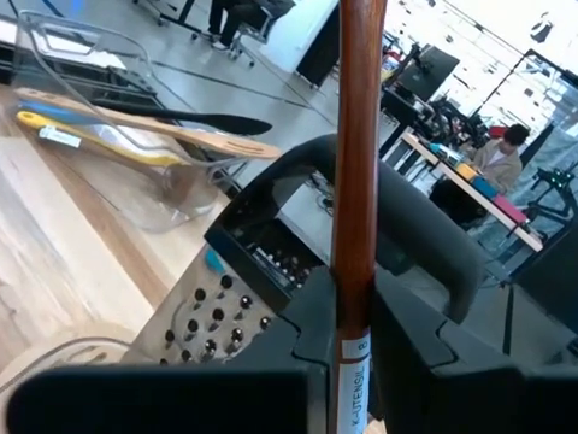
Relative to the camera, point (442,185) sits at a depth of 127 inches.
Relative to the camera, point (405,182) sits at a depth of 6 inches.
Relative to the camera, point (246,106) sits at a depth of 161 inches.
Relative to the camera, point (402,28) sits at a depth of 168 inches.
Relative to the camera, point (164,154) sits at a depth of 19 inches.
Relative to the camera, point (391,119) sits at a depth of 141 inches.
